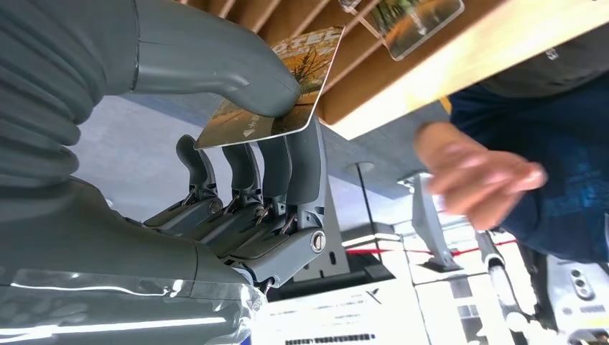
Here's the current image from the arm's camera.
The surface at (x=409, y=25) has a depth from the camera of 7.9 inches.
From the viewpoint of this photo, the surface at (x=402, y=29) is 8.1 inches away.
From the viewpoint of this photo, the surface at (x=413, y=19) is 7.9 inches away.
